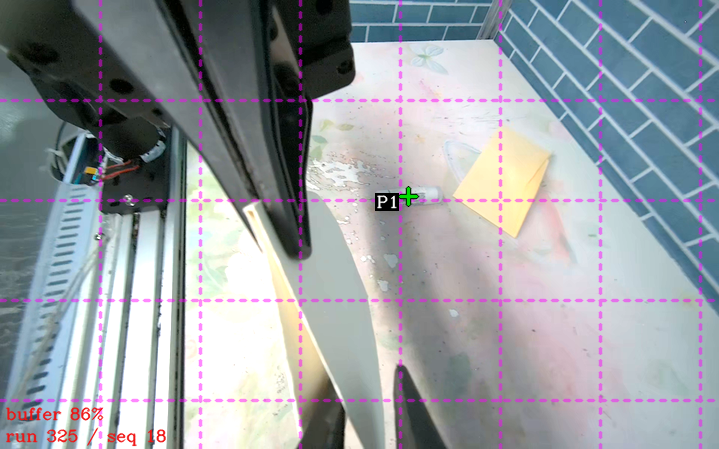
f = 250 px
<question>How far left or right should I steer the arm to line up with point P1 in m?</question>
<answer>0.067 metres right</answer>
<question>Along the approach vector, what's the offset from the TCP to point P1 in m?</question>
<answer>0.289 metres</answer>
